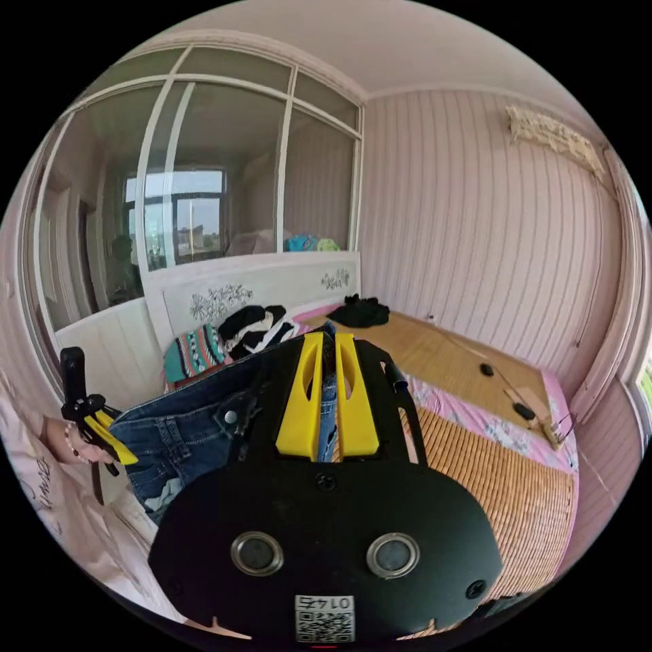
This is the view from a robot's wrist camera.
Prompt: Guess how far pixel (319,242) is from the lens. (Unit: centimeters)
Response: 183

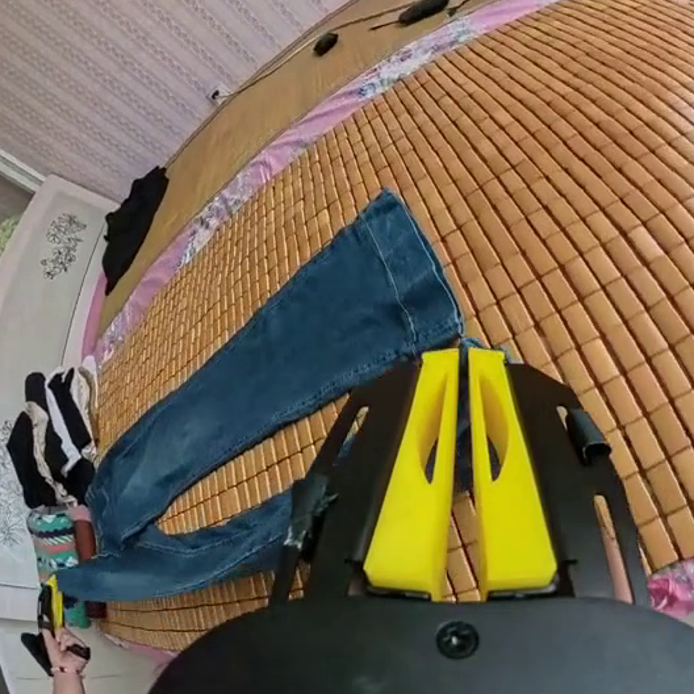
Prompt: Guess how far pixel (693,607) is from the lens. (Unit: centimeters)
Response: 17

